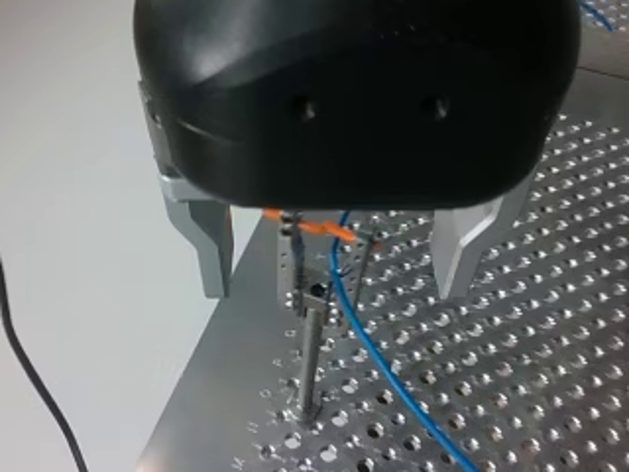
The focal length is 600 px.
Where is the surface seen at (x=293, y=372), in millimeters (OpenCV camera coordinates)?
(-12, 78, 337)

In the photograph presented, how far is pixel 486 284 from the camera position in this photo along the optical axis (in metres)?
0.38

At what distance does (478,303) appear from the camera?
0.38 metres

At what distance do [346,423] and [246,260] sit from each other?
122mm

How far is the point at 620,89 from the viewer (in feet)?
1.65

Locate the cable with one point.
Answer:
(360, 333)

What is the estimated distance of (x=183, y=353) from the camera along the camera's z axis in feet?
1.14

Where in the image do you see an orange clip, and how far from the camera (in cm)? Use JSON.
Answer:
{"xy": [315, 229], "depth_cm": 19.8}

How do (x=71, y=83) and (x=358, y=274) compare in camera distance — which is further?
(x=71, y=83)

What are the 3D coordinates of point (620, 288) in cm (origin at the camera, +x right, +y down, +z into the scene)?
(19.3, 3.3, 38.6)

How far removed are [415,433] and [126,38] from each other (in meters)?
0.42

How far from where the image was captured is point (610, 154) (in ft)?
1.49

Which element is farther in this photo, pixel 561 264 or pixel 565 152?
pixel 565 152

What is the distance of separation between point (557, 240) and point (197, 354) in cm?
24.6

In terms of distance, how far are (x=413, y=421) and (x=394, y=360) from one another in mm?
37

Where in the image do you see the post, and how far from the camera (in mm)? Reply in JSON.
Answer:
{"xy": [307, 341], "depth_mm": 258}

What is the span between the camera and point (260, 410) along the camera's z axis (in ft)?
1.06

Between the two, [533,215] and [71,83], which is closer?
[533,215]

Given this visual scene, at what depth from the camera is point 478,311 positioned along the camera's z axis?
368 millimetres

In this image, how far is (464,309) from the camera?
0.37m
